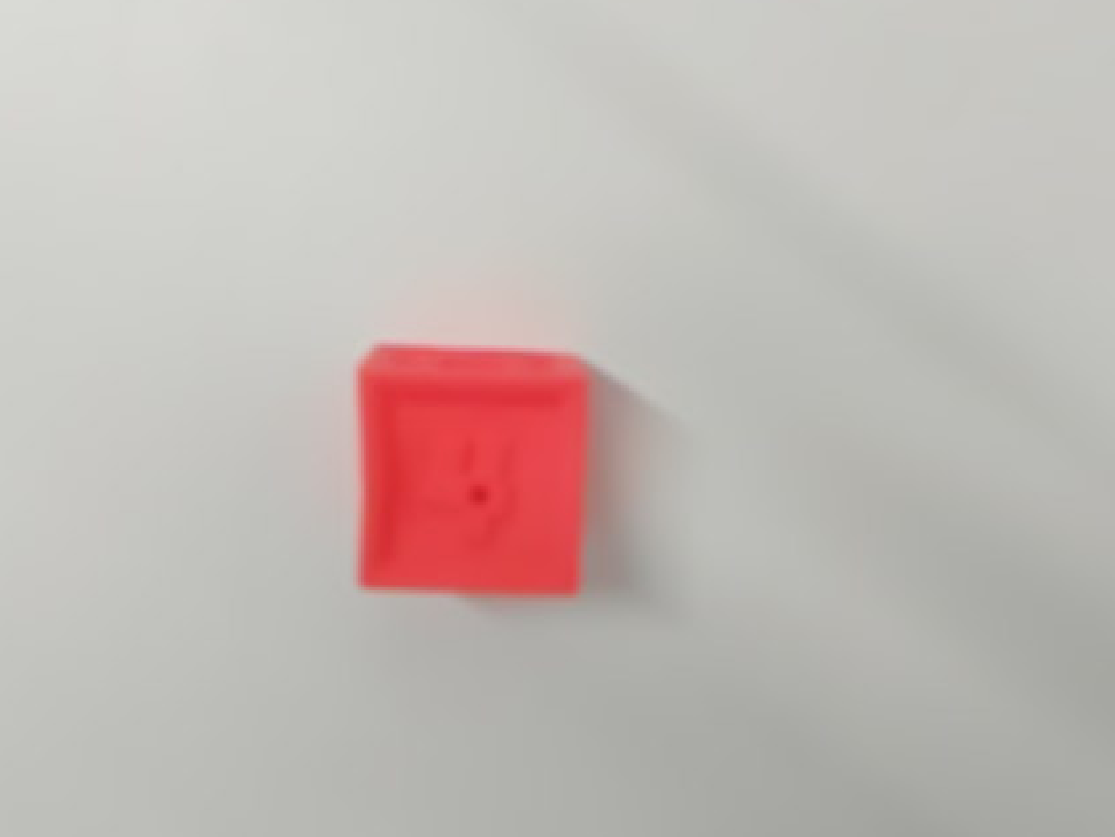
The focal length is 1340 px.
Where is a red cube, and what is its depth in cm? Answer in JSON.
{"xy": [471, 431], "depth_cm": 31.5}
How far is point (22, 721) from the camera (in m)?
0.38
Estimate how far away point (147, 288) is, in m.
0.35
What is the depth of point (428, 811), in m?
0.39
